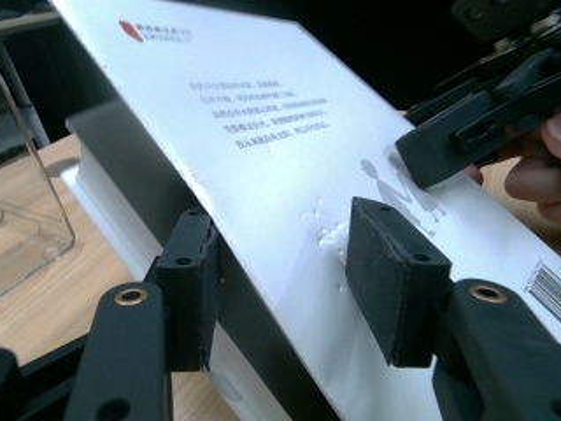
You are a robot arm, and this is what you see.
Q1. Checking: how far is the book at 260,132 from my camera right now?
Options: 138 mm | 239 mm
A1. 138 mm

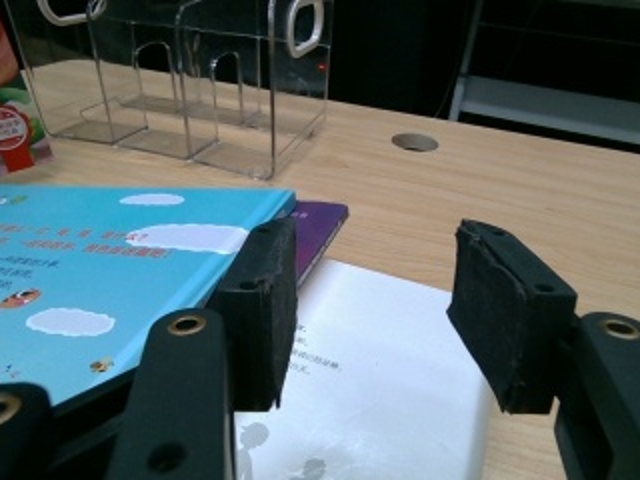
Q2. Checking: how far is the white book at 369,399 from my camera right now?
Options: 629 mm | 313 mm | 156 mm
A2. 156 mm

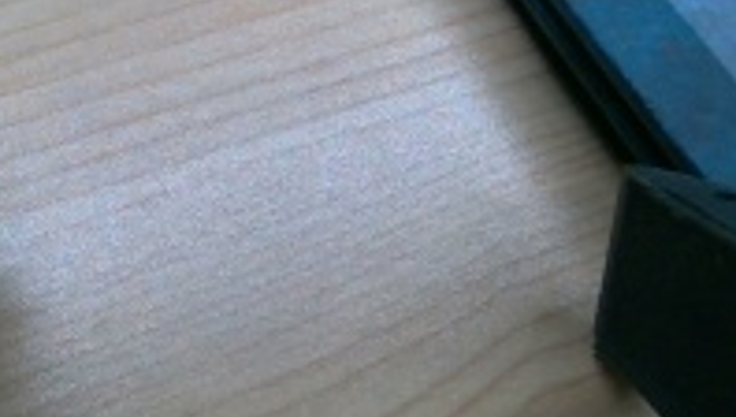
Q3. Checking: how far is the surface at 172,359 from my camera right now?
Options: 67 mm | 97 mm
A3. 97 mm

